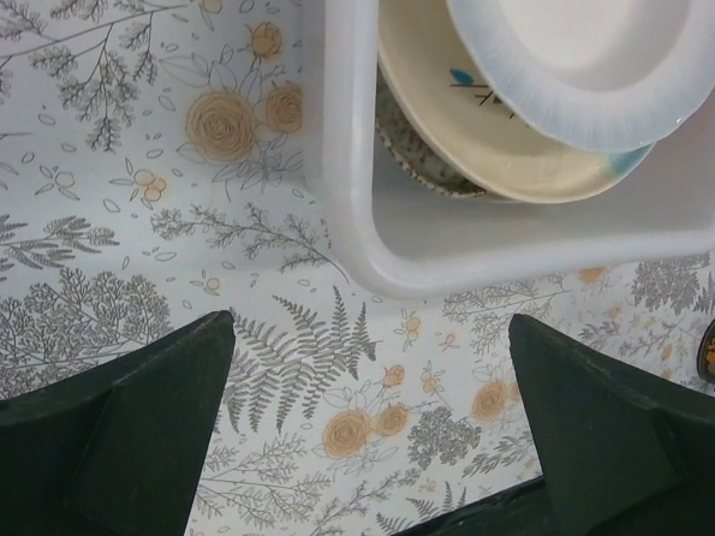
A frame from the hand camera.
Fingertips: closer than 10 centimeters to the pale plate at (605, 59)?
no

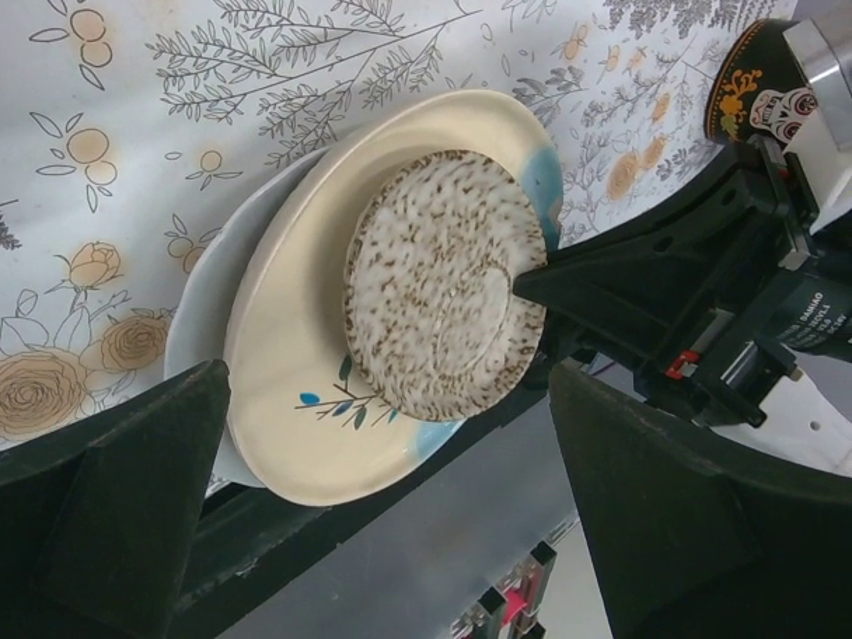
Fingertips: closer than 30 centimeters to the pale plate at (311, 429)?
yes

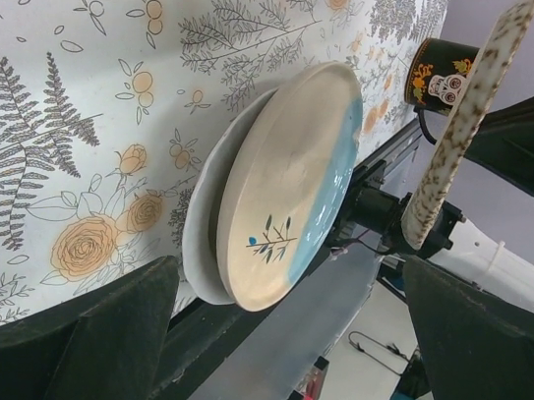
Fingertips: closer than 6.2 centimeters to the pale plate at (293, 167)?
no

